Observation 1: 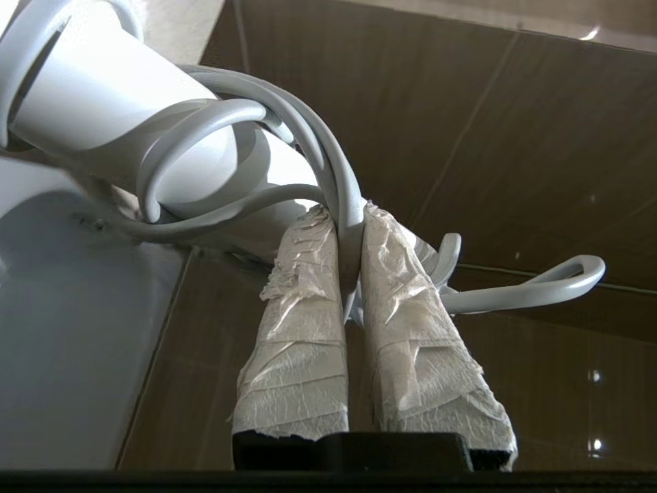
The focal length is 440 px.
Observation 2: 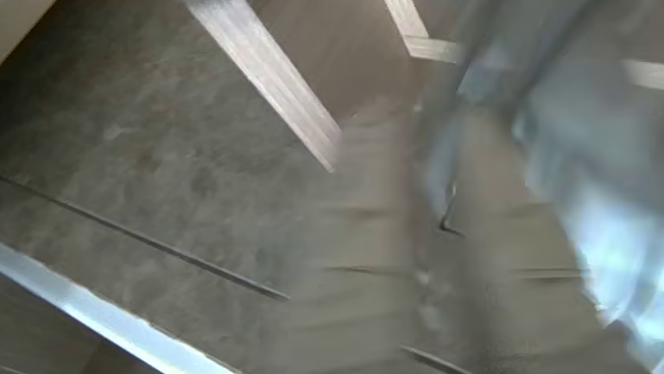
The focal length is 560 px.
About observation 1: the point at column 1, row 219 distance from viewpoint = 20 inches
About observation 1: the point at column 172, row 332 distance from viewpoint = 43 inches
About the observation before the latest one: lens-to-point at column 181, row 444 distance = 38 inches
